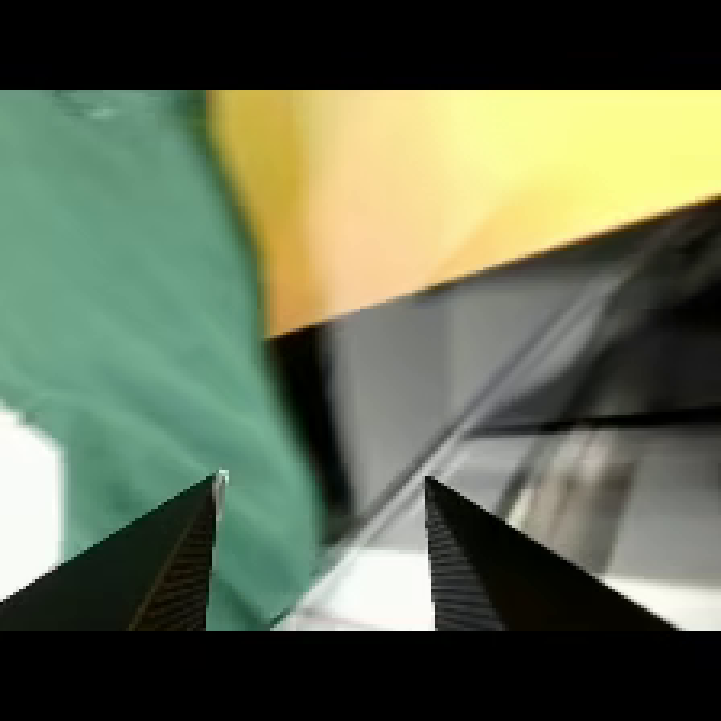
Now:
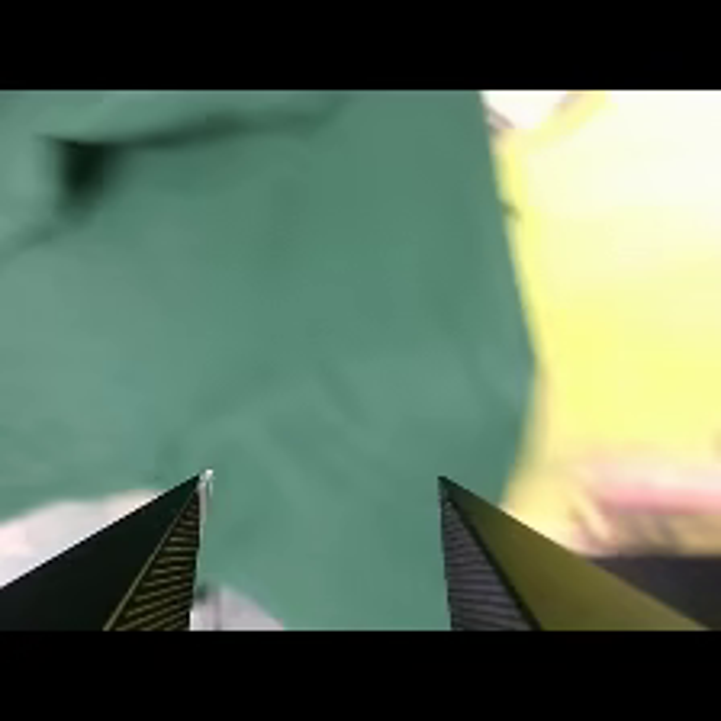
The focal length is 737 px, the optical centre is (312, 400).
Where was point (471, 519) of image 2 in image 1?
on the gripper
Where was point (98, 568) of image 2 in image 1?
on the gripper
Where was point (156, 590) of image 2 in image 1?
on the gripper
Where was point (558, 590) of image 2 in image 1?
on the gripper
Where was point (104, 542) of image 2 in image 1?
on the gripper
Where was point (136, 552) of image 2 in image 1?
on the gripper
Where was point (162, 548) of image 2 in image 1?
on the gripper
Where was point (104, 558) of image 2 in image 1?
on the gripper
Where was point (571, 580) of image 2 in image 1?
on the gripper
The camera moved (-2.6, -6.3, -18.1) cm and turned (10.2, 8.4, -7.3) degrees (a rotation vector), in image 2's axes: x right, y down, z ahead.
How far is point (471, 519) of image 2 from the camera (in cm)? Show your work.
Match in image 1: it moves with the camera, so can't triangulate
Depth by eye ≈ 18.0 cm
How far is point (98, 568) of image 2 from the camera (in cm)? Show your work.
Match in image 1: it moves with the camera, so can't triangulate
Depth by eye ≈ 13.4 cm
